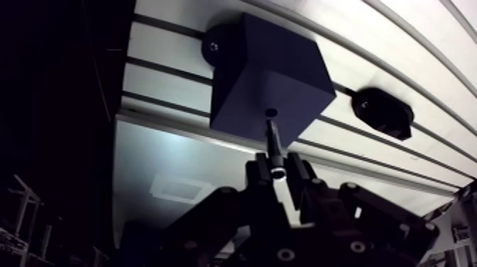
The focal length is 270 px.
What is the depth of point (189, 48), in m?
0.242
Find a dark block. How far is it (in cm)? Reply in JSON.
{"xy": [273, 77], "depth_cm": 17.9}
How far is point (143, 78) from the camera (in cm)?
27.0
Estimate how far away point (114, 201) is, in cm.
50.4
